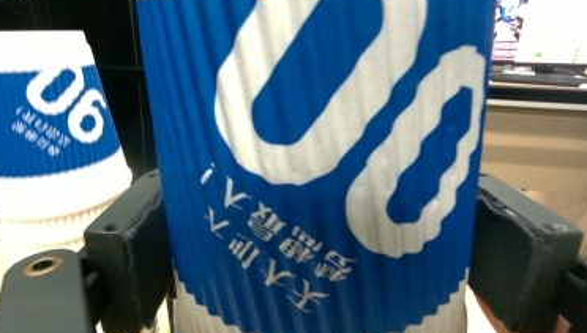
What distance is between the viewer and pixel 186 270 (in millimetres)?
65

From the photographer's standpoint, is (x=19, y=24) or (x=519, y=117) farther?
(x=519, y=117)

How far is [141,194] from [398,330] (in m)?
0.060

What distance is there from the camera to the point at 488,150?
1.446 meters

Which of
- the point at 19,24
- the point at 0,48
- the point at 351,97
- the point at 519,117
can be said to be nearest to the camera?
the point at 351,97

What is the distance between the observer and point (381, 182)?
2.03 inches

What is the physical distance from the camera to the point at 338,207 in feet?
0.171

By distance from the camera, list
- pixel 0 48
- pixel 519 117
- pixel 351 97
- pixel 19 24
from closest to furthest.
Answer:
1. pixel 351 97
2. pixel 0 48
3. pixel 19 24
4. pixel 519 117

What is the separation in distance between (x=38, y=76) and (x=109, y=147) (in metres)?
0.049

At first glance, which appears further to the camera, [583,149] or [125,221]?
[583,149]

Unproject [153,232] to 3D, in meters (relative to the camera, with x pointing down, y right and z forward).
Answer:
(0.014, -0.030, 0.072)

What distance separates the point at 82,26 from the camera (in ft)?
3.884

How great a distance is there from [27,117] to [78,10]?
1282 millimetres

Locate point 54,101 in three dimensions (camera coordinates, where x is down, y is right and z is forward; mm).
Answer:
(-33, -121, 170)

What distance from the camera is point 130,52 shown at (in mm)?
1229

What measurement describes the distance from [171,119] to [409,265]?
0.150ft

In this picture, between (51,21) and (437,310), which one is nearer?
(437,310)

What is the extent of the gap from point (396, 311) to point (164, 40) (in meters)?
0.058

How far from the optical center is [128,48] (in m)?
1.224

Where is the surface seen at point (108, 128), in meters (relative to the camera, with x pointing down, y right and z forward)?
(-0.022, -0.108, 0.196)

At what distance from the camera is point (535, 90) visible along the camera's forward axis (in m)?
0.992

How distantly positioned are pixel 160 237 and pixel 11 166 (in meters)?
0.150

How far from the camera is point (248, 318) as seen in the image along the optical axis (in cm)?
6.1
